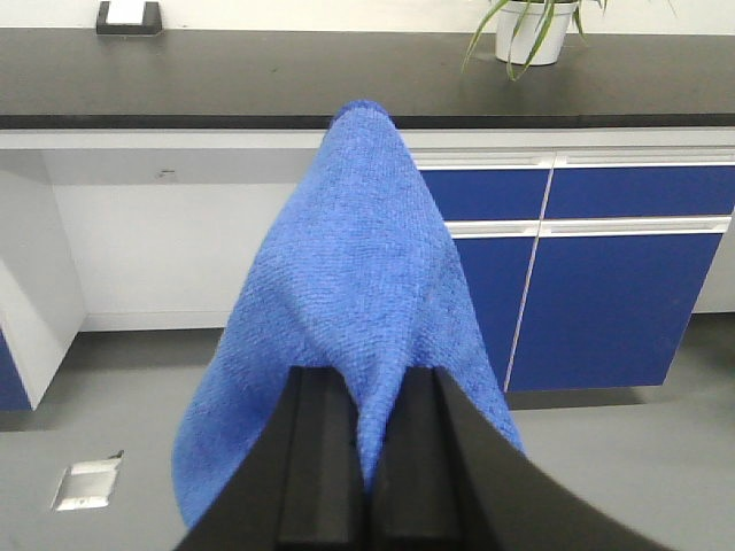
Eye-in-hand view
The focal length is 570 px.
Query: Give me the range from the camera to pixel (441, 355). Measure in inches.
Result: About 4.7 inches
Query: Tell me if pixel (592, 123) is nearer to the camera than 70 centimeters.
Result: No
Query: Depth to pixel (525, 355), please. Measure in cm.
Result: About 132.1 centimeters
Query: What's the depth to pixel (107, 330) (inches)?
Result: About 64.3 inches
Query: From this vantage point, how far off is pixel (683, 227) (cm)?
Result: About 118.1 centimeters
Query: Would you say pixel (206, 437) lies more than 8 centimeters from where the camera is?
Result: Yes
